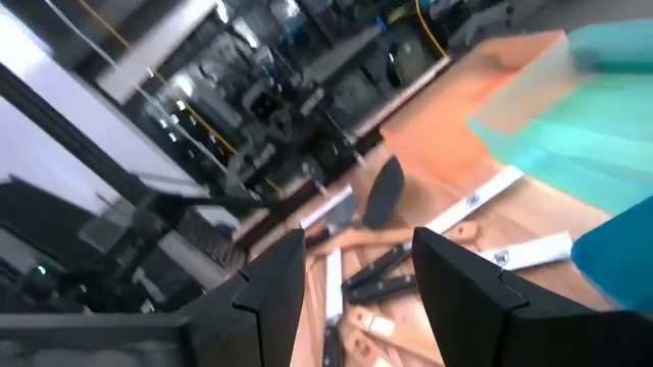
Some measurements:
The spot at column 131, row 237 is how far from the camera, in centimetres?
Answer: ~85.9 centimetres
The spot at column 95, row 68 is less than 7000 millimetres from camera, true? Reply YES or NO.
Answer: YES
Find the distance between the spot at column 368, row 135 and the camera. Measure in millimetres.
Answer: ~778 millimetres
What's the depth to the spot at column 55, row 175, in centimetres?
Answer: ~284.1 centimetres
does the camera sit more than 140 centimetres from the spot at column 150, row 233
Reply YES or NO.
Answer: NO
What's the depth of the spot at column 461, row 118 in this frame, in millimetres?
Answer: ~577 millimetres
